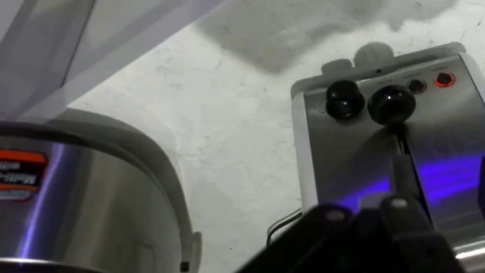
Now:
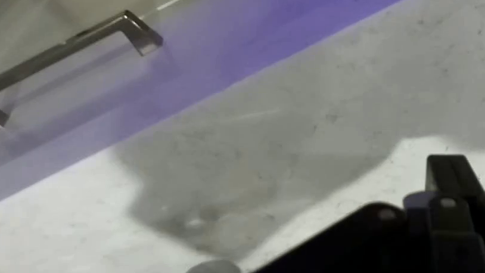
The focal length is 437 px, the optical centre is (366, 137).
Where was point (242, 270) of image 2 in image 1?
[394, 53]
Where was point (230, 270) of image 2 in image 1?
[386, 52]
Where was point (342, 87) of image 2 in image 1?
out of view
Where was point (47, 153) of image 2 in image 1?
out of view
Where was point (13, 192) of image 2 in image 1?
out of view
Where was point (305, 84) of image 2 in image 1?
out of view
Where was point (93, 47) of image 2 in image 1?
out of view
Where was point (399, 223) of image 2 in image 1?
on the gripper
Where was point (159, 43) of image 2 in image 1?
out of view
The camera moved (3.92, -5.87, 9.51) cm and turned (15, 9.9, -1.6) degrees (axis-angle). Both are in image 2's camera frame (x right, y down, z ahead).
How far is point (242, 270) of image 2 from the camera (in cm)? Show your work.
Same point in image 1: (394, 53)
Lens distortion: small
Without the rotation = (394, 53) rotated by (-15, -9.9, 1.6) degrees = (319, 168)
Parallax in y = 168 - 270 = -102 px
Pixels from centre = 168 - 137 = 31 px
Depth = (focal length × move down - pixels from centre × move ahead) / parallax = (437 × (-5.87) - 31 × 9.51) / (-102) = (-2565.19 - 294.81) / (-102) = -2860 / (-102) = 28.0 cm
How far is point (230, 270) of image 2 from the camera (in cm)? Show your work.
Same point in image 1: (386, 52)
Lens distortion: small
Without the rotation = (386, 52) rotated by (-15, -9.9, 1.6) degrees = (311, 167)
Parallax in y = 167 - 270 = -103 px
Pixels from centre = 167 - 137 = 30 px
Depth = (focal length × move down - pixels from centre × move ahead) / parallax = (437 × (-5.87) - 30 × 9.51) / (-103) = (-2565.19 - 285.3) / (-103) = -2850.49 / (-103) = 27.7 cm
